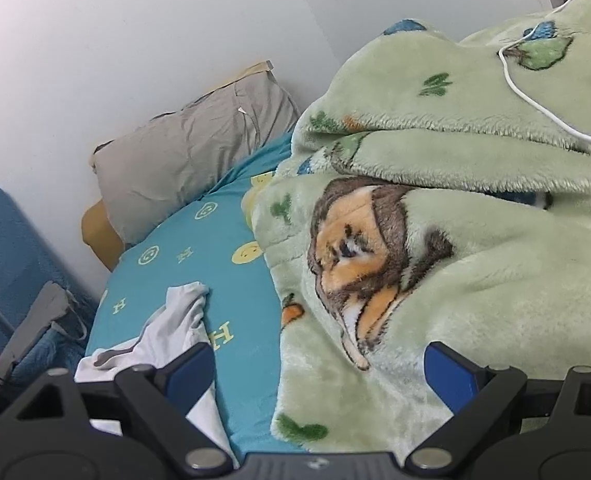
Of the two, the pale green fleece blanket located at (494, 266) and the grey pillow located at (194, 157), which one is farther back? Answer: grey pillow
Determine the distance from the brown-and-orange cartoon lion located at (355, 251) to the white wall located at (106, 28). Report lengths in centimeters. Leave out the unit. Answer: 130
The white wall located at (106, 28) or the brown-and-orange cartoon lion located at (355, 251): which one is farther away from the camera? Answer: white wall
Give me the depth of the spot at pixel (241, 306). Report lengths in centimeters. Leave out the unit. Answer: 58
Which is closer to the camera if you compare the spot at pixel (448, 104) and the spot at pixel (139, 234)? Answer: spot at pixel (448, 104)
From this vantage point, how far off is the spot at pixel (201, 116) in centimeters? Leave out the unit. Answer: 113
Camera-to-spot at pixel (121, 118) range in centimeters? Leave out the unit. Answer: 121
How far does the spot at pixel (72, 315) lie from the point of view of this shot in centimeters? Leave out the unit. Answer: 109
